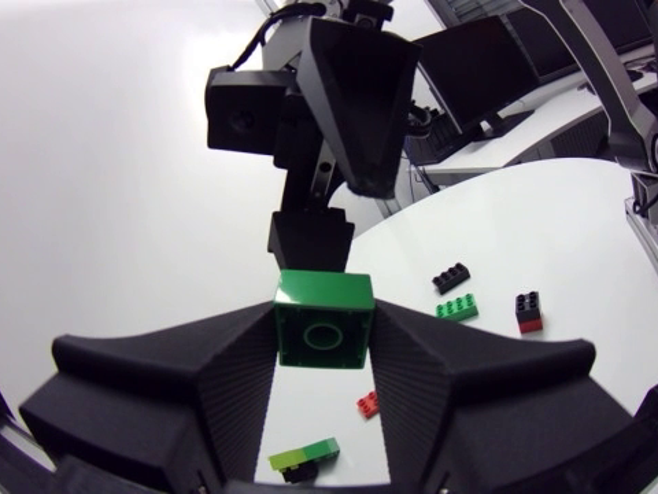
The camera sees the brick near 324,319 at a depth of 10 cm.
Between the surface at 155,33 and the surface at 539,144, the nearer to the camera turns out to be the surface at 155,33.
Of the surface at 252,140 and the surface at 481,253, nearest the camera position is the surface at 252,140.
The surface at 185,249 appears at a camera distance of 74 cm.
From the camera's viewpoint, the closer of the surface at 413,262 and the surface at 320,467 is the surface at 320,467.
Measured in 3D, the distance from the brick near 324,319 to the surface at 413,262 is 61 cm.
